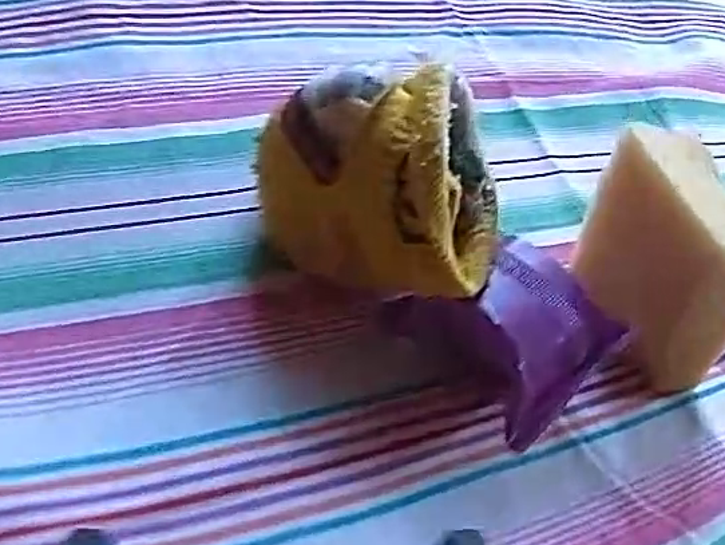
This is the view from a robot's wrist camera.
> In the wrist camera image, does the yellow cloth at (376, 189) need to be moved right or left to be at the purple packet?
Right.
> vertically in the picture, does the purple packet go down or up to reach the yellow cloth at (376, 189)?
Up.
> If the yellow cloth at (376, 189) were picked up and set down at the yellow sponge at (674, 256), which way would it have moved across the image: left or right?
Right.
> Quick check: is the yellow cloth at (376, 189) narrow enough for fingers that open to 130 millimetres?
Yes.
